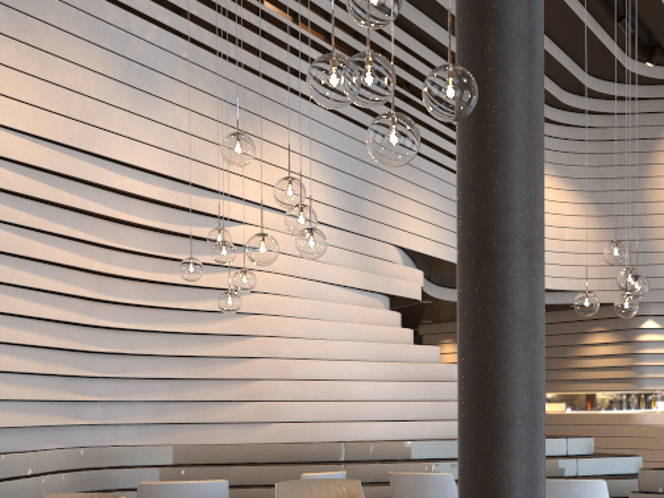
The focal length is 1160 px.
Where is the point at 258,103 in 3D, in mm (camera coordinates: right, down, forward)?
(-582, -1165, 9954)

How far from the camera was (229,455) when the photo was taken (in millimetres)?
9603

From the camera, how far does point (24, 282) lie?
7.68 m

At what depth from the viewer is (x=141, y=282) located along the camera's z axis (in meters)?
9.00

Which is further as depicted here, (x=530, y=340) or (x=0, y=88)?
(x=0, y=88)

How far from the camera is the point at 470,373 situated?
15.7 feet

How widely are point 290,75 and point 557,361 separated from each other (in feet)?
30.7

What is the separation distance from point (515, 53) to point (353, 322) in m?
6.21

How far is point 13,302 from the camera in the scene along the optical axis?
25.0 feet

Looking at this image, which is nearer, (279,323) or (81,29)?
(81,29)

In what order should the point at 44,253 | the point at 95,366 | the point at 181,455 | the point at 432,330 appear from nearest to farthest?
the point at 44,253
the point at 95,366
the point at 181,455
the point at 432,330

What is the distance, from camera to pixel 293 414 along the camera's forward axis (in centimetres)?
983

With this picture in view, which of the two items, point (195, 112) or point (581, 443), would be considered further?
point (581, 443)

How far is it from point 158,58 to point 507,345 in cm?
479

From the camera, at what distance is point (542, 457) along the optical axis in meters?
4.76

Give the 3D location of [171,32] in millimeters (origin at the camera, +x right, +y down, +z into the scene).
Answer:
(-1155, -1558, 9084)

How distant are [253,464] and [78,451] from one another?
57.9 inches

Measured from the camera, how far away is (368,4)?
11.8 ft

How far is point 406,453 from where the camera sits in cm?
998

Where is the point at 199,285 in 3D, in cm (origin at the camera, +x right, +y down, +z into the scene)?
(-103, 30, 937)

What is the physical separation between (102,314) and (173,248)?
78 cm

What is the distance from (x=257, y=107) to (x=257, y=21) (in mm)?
701

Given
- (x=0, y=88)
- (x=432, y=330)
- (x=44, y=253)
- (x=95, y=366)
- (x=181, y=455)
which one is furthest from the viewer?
(x=432, y=330)
